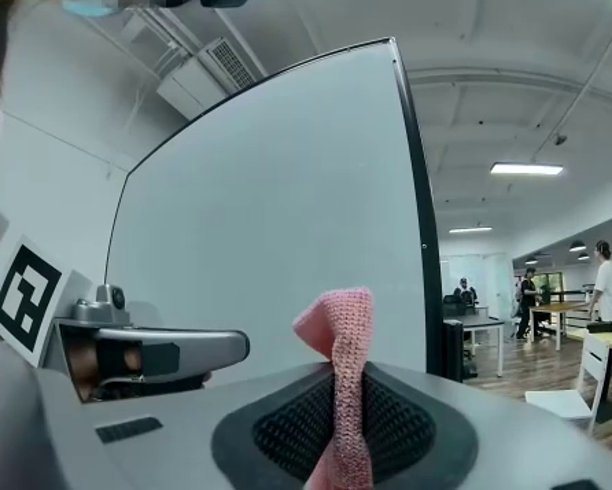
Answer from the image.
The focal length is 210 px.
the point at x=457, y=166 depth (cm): 322
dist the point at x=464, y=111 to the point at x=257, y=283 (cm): 340
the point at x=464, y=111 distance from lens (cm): 209
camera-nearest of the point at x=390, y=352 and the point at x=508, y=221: point at x=390, y=352
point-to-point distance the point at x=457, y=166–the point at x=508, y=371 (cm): 367
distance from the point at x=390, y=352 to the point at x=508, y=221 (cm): 554
